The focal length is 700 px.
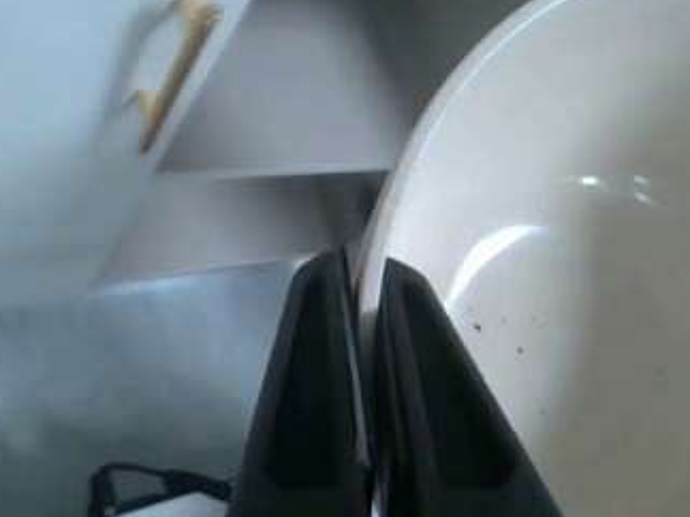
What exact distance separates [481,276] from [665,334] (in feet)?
0.162

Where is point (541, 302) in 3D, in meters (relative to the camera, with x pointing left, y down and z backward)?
(-0.047, 0.011, -0.169)

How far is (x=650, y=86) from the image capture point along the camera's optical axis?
0.154 m

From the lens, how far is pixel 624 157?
167 millimetres

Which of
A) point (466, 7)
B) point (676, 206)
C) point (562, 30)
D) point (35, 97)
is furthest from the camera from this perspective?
point (466, 7)

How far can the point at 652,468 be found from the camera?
6.53 inches

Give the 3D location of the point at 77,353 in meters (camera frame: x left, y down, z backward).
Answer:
(0.357, 0.127, -0.904)

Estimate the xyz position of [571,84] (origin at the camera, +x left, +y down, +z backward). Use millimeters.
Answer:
(-46, -35, -147)

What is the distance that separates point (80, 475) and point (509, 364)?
2.735 feet

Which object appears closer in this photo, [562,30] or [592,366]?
[562,30]

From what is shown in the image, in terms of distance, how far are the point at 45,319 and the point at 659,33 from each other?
2.918 feet

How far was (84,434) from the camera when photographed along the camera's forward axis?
34.62 inches

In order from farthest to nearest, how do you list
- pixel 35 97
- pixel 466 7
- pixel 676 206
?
pixel 466 7, pixel 35 97, pixel 676 206

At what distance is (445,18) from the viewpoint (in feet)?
2.607

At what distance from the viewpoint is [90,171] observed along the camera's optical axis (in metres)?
0.516

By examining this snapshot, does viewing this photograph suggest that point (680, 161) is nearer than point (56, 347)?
Yes

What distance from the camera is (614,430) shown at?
0.555 feet

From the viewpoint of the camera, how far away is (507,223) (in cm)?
16.6

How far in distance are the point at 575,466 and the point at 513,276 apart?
0.048 m

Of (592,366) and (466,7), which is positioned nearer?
(592,366)

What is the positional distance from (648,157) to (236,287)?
36.25 inches

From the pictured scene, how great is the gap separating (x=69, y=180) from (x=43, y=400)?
45.8cm

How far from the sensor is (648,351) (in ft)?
0.567
